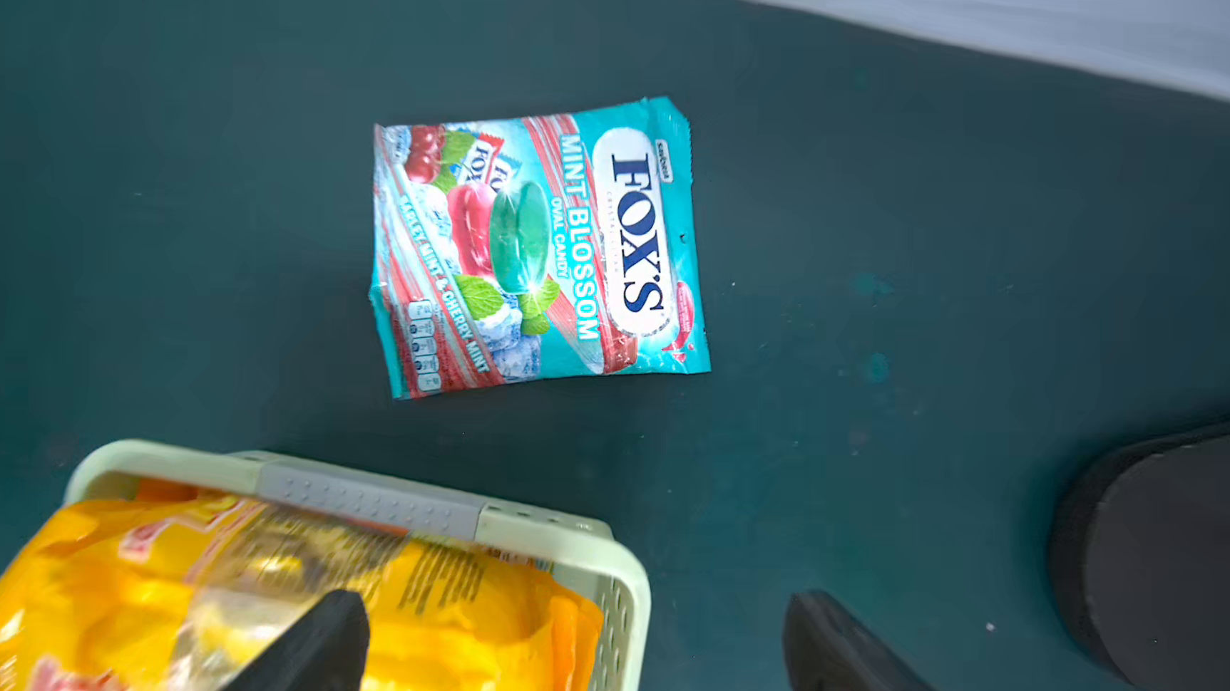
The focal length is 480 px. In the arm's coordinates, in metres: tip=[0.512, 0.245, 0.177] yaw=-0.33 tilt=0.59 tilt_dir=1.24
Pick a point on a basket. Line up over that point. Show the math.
Basket: pixel (597, 567)
Going straight down, the gripper lands at: (568, 528)
Gap right in the picture: about 0.011 m
Gap up in the picture: about -0.012 m
Picture right, in the arm's axes = (cos(yaw), sin(yaw)) = (cos(-0.33), sin(-0.33)) = (0.946, -0.324)
Picture up, in the arm's axes = (-sin(yaw), cos(yaw)) = (0.324, 0.946)
Move = gap right * picture right + gap up * picture up = 0.011 * (0.946, -0.324) + (-0.012) * (0.324, 0.946) = (0.007, -0.015) m
Goal = tip + move = (0.512, 0.245) + (0.007, -0.015) = (0.519, 0.230) m
Length of the move = sqrt(0.007^2 + (-0.015)^2) = 0.017 m
Lined up before moving (within 0.02 m)? 0.017 < 0.02, so yes
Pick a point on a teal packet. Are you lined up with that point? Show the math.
Teal packet: pixel (535, 271)
Going straight down, the gripper lands at: (568, 528)
Gap right in the picture: about -0.017 m
Gap up in the picture: about 0.106 m
Picture right, in the arm's axes = (cos(yaw), sin(yaw)) = (cos(-0.33), sin(-0.33)) = (0.946, -0.324)
Picture up, in the arm's axes = (-sin(yaw), cos(yaw)) = (0.324, 0.946)
Move = gap right * picture right + gap up * picture up = -0.017 * (0.946, -0.324) + 0.106 * (0.324, 0.946) = (0.018, 0.106) m
Goal = tip + move = (0.512, 0.245) + (0.018, 0.106) = (0.530, 0.351) m
Length of the move = sqrt(0.018^2 + 0.106^2) = 0.108 m
Lined up (within 0.02 m)? 0.108 >= 0.02, so no
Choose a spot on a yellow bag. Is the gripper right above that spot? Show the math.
Yellow bag: pixel (146, 594)
Going straight down, the gripper lands at: (568, 528)
Gap right in the picture: about -0.126 m
Gap up in the picture: about -0.012 m
Picture right, in the arm's axes = (cos(yaw), sin(yaw)) = (cos(-0.33), sin(-0.33)) = (0.946, -0.324)
Picture up, in the arm's axes = (-sin(yaw), cos(yaw)) = (0.324, 0.946)
Move = gap right * picture right + gap up * picture up = -0.126 * (0.946, -0.324) + (-0.012) * (0.324, 0.946) = (-0.123, 0.029) m
Goal = tip + move = (0.512, 0.245) + (-0.123, 0.029) = (0.389, 0.274) m
Length of the move = sqrt((-0.123)^2 + 0.029^2) = 0.126 m
Lined up (within 0.02 m)? 0.126 >= 0.02, so no
